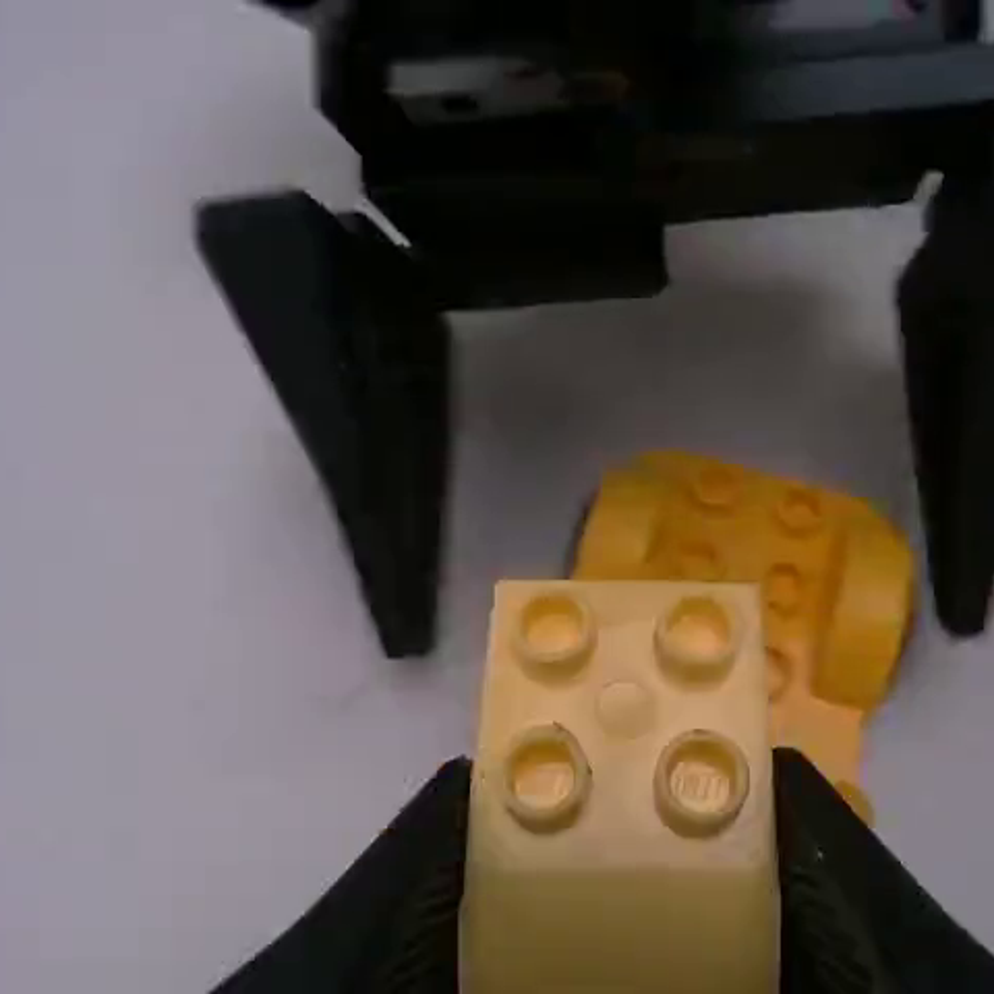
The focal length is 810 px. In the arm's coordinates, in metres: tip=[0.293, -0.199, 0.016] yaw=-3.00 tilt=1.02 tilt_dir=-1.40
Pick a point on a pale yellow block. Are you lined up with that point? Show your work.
Pale yellow block: pixel (622, 912)
Spot straight below the gripper: (624, 798)
Error right in the picture ≈ 0.000 m
Error up in the picture ≈ -0.013 m
Picture right, in the arm's axes = (cos(yaw), sin(yaw)) = (cos(-3.00), sin(-3.00)) = (-0.990, -0.141)
Picture up, in the arm's axes = (-sin(yaw), cos(yaw)) = (0.141, -0.990)
Move = error right · picture right + error up · picture up = 0.000 · (-0.990, -0.141) + (-0.013) · (0.141, -0.990) = (-0.002, 0.013) m
New position = tip + move = (0.293, -0.199) + (-0.002, 0.013) = (0.291, -0.186) m
Distance to move = √((-0.002)² + 0.013²) = 0.013 m
Lined up (within 0.02 m)? 0.013 < 0.02, so yes
